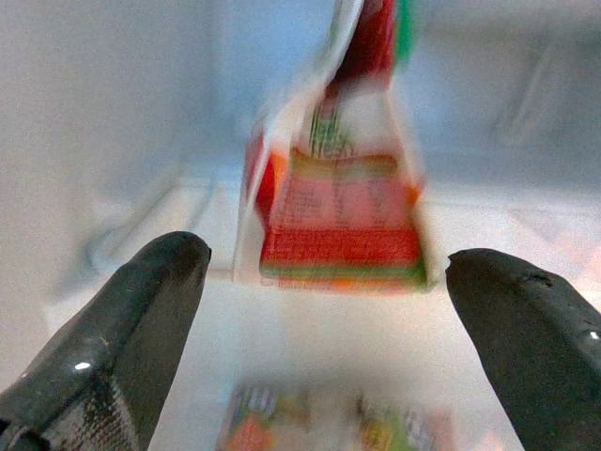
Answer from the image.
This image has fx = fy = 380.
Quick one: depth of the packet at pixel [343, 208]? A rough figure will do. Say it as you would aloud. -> One hundred thirteen millimetres
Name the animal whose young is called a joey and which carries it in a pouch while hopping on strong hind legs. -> It is the kangaroo.
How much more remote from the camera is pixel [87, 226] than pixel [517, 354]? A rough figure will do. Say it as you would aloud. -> One hundred twelve millimetres
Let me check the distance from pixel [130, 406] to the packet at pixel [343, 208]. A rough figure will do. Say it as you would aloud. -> Seventy-four millimetres
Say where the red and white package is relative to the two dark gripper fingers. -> between them
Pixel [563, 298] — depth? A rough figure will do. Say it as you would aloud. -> Sixty-nine millimetres
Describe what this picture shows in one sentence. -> A blurry close-up shows two dark gripper fingers on either side of a red and white package with green details, against a pale background with more colourful printed items below.
